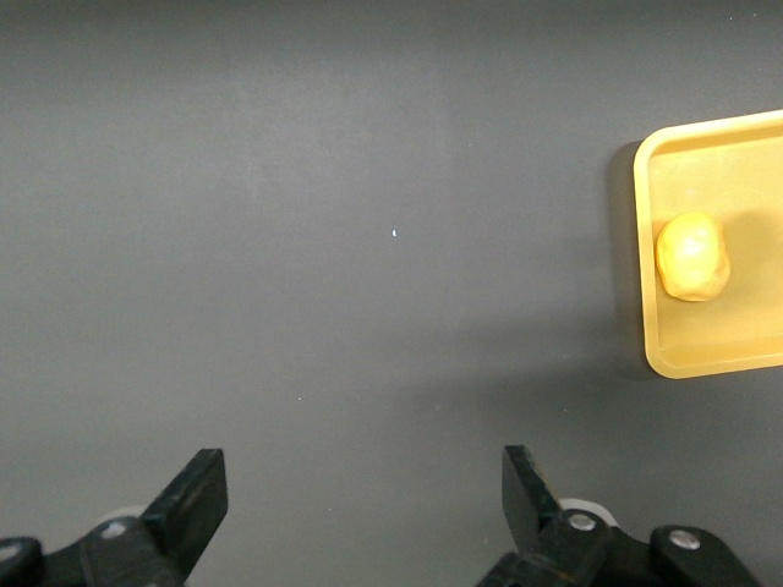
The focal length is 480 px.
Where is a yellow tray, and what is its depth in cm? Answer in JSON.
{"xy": [718, 168], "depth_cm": 49.4}
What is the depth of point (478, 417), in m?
0.543
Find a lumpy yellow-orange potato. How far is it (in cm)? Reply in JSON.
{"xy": [691, 257], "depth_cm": 46.0}
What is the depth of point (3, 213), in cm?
51.9
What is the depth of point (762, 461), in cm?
54.5
